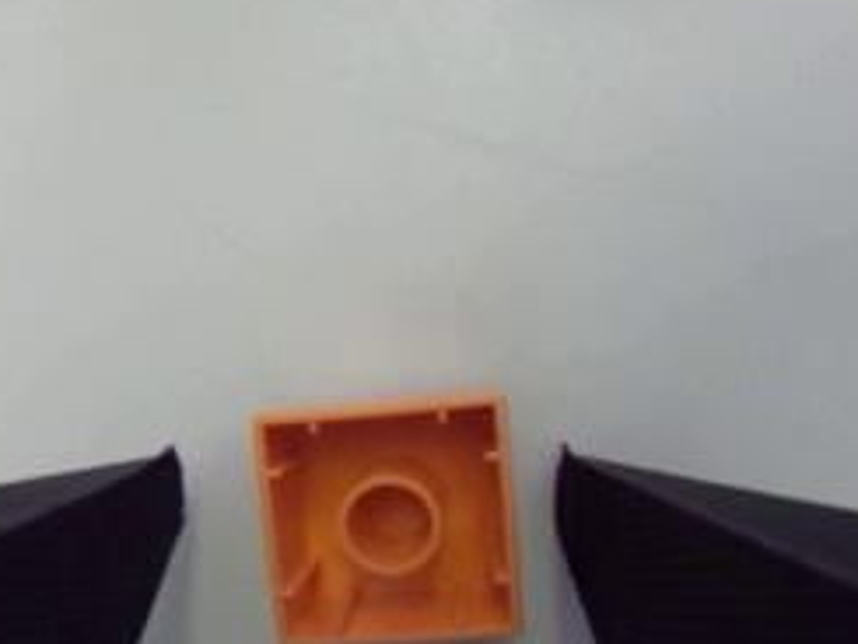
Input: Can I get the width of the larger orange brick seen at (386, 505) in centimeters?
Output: 3.2 cm
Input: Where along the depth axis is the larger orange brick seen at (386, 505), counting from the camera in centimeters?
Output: 10.2 cm
